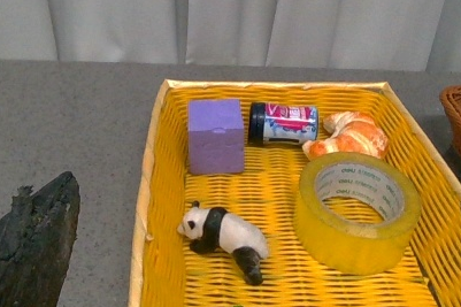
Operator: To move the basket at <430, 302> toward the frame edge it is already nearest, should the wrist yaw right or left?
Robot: left
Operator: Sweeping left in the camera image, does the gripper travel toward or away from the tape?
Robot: away from
